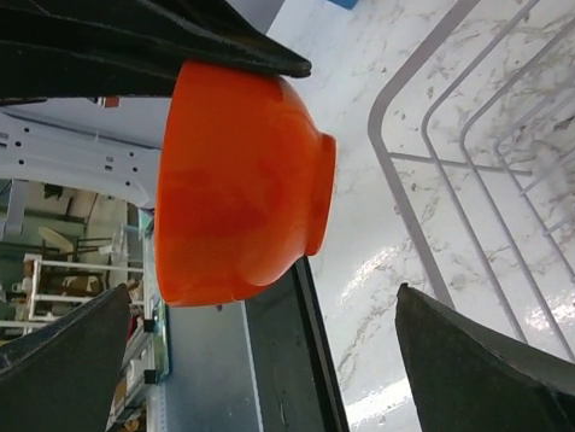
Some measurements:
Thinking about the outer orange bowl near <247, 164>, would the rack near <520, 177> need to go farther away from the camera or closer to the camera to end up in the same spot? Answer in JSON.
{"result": "closer"}
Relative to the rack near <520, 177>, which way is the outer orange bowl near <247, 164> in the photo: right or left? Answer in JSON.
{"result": "left"}
